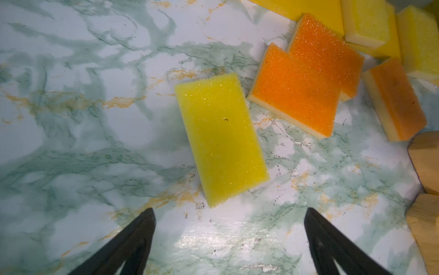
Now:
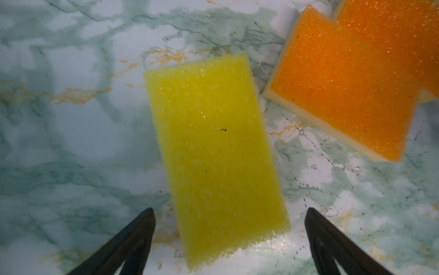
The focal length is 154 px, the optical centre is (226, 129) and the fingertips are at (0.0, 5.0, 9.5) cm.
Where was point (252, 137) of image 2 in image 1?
[243, 124]
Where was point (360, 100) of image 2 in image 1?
[306, 100]
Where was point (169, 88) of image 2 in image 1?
[191, 94]
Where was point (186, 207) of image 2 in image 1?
[206, 169]
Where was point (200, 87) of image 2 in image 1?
[210, 93]
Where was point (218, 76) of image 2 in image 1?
[221, 87]
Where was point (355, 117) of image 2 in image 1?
[303, 110]
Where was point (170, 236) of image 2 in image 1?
[192, 195]
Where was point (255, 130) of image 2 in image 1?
[245, 120]
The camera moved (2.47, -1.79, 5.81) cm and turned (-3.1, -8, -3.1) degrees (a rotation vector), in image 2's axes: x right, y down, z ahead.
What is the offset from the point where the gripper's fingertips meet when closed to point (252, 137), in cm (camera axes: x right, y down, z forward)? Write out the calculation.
Match in image 1: (243, 124)
Lens distortion: small
With the camera's turn undone = (243, 124) rotated by (3.1, 8, 3.1) degrees = (266, 117)
Parallax in y = 117 - 137 = -20 px
Pixels from centre = 117 - 129 = -12 px
Depth = (focal length × move down - pixels from centre × move ahead) / parallax = (154 × (-1.79) - (-12) × 5.81) / (-20) = (-275.66 - (-69.72)) / (-20) = -205.94 / (-20) = 10.3 cm
Right of the camera = (x - centre x) × depth / focal length = (252 - 226) × 10.3 / 154 = 1.7 cm
Down from the camera = (y - centre y) × depth / focal length = (137 - 129) × 10.3 / 154 = 0.5 cm
Offset = (right, down, depth) - fingertips = (1.7, 0.5, 10.3) - (0.0, 5.0, 9.5) = (1.7, -4.5, 0.8) cm
Would the fingertips close on that exact spot? no
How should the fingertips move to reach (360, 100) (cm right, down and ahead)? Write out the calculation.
Match in image 1: (306, 100)
Lens distortion: small, but non-square pixels can throw off triangulation
Depth by eye ≈ 12.1 cm
Right of the camera ≈ 10.6 cm
Down from the camera ≈ -2.1 cm
Offset = (right, down, depth) - fingertips = (10.6, -2.1, 12.1) - (0.0, 5.0, 9.5) = (10.6, -7.1, 2.6) cm
Would the fingertips close on that exact spot? no
